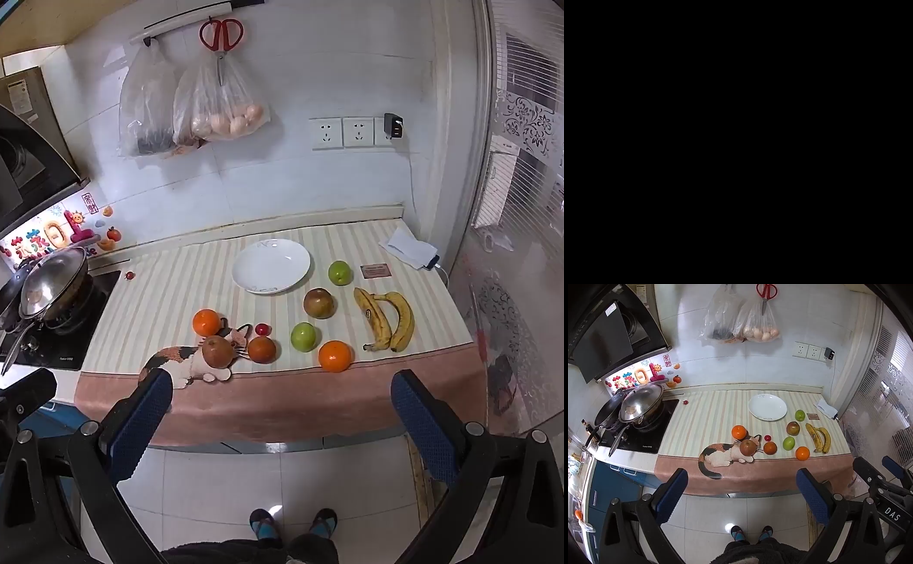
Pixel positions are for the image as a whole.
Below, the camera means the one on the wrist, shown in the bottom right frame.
(1) Is the small brown card at [813, 416] at less than 130 centimetres from the camera? (yes/no)
Solution: Yes.
(2) distance from camera to the folded paper at [825, 407]?
Solution: About 68.5 centimetres.
(3) Do you think the white plate at [767, 410] or the small red fruit at [767, 437] is closer to the camera?
Solution: The small red fruit.
(4) dist the folded paper at [825, 407] to the white plate at [767, 410]?
Solution: Looks like 38.1 centimetres.
(5) Along the viewing direction, how far away is the spot at pixel [761, 350]?
Solution: 61.4 centimetres from the camera.
(6) Estimate the camera's range to the spot at pixel [765, 431].
Solution: Around 61.6 centimetres.
(7) What's the z-distance of the spot at pixel [674, 351] from the camera?
Solution: I'd estimate 58.5 centimetres.
